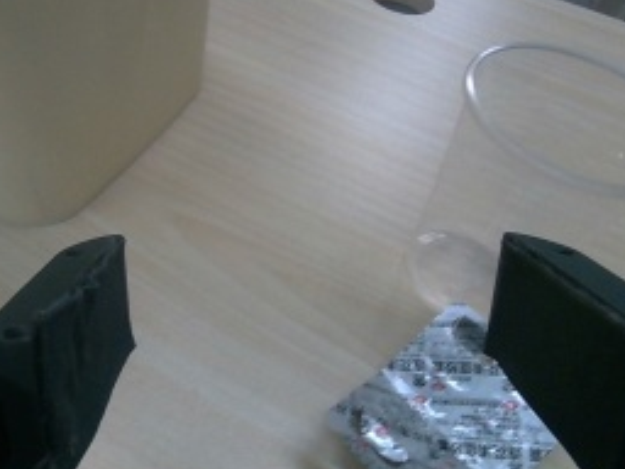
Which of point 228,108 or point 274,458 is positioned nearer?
point 274,458

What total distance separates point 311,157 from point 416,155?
0.189 ft

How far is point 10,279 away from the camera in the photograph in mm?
200

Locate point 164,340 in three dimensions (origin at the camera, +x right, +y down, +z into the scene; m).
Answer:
(-0.057, 0.041, 0.199)

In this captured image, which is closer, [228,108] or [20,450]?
[20,450]

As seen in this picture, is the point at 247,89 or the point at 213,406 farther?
the point at 247,89

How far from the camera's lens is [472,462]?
18.0 centimetres

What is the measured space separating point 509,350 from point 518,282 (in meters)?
0.01

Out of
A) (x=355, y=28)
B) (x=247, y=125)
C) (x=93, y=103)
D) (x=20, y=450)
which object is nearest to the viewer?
(x=20, y=450)

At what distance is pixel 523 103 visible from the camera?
0.666ft

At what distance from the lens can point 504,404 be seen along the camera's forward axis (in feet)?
0.63

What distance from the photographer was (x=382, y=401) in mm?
187

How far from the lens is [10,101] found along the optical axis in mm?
161

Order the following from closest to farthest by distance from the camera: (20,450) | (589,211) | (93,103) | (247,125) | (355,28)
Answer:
1. (20,450)
2. (589,211)
3. (93,103)
4. (247,125)
5. (355,28)

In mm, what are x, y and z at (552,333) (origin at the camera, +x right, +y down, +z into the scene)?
(38, 16, 88)

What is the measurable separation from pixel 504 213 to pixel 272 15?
0.23m

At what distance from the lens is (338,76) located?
316 millimetres

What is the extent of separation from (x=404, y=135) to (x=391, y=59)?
2.72 inches

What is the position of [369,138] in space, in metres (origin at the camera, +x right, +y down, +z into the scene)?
(0.030, -0.052, 0.289)

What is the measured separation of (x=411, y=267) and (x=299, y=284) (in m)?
0.05

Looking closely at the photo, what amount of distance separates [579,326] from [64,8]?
0.16 m

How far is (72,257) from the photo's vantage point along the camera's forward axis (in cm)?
8.6

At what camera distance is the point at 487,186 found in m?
0.18
